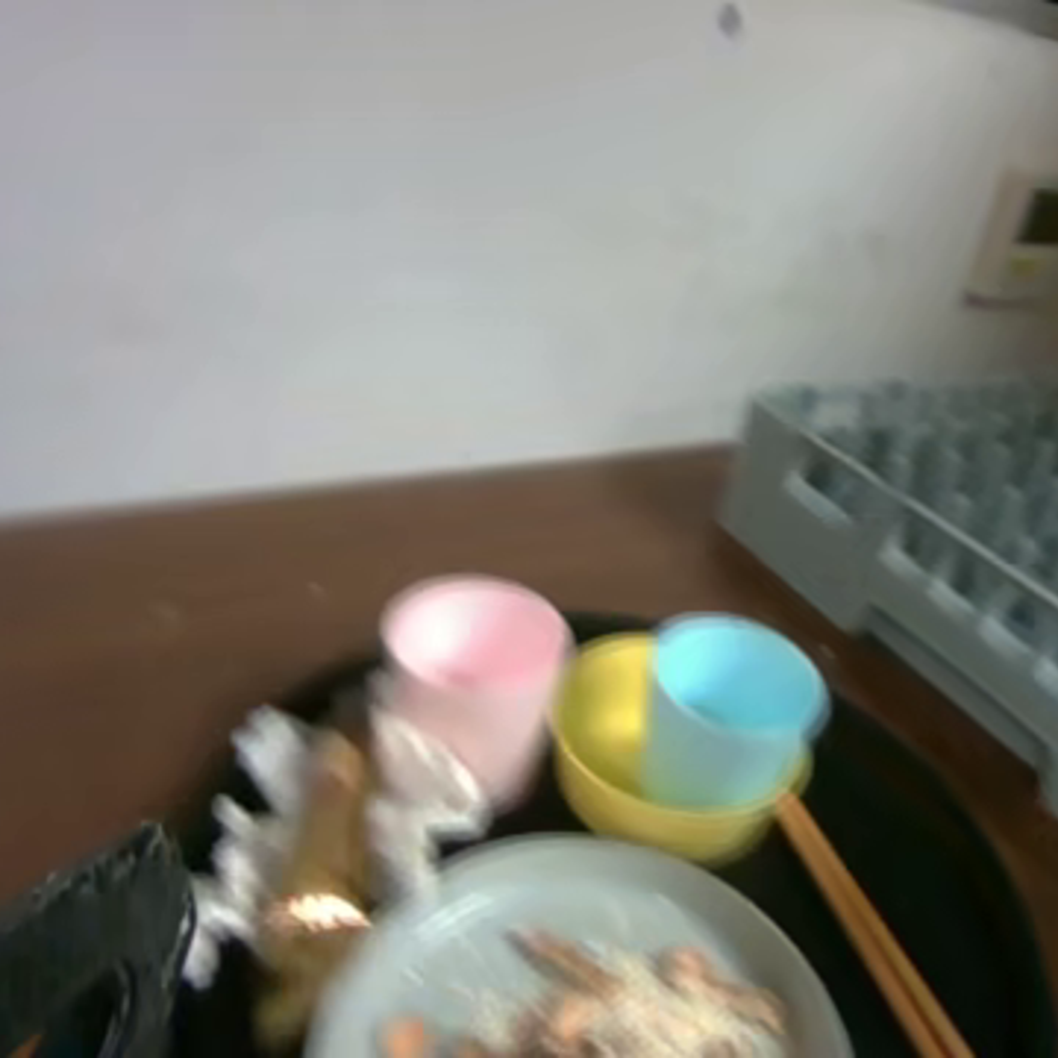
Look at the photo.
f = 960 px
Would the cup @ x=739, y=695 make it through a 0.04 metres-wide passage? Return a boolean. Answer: False
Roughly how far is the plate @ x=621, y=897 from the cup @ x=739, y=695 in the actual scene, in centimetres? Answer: 10.3 centimetres.
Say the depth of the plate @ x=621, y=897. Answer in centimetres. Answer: 41.0 centimetres.
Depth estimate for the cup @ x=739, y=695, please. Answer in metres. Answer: 0.443 metres.
